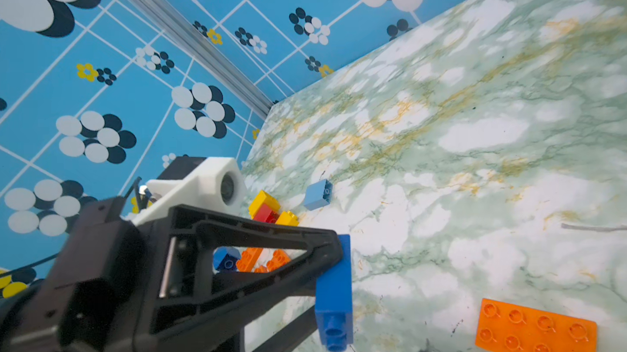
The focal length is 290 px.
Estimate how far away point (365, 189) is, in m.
0.367
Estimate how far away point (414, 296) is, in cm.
25.7
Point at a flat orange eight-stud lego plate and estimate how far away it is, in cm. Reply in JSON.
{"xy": [536, 341], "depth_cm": 18.3}
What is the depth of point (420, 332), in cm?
23.9
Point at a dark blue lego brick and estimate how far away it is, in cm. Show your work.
Pixel: (335, 296)
Edge pixels: (315, 294), (352, 293)
Size in the image = sqrt((352 - 315)^2 + (294 - 293)^2) = 37 px
Physical size: about 1.6 cm
Depth = focal length * physical size / size in the image = 290 * 1.6 / 37 = 12.5 cm
